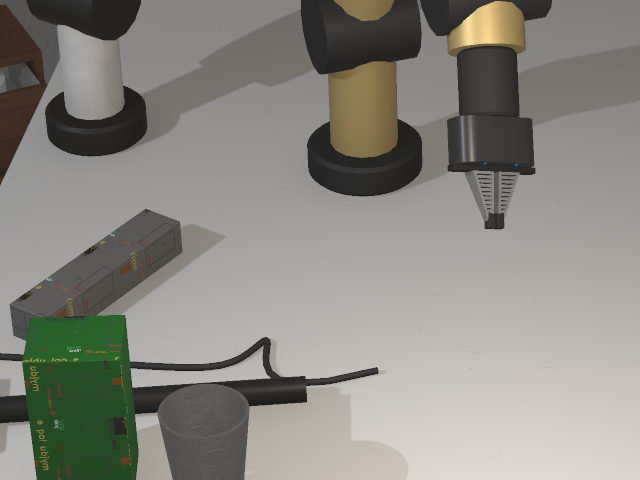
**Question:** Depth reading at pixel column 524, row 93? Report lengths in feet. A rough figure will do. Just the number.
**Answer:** 9

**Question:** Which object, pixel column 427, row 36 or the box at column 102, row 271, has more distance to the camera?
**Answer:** pixel column 427, row 36

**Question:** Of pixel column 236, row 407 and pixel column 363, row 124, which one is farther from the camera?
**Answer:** pixel column 363, row 124

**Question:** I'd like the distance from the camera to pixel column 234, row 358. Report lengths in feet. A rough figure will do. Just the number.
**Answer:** 8

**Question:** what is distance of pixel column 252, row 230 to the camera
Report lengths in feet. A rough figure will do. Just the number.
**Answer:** 8

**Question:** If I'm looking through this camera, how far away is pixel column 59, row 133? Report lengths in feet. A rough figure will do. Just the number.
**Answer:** 9

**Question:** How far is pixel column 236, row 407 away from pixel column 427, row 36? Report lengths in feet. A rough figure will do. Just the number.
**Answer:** 3

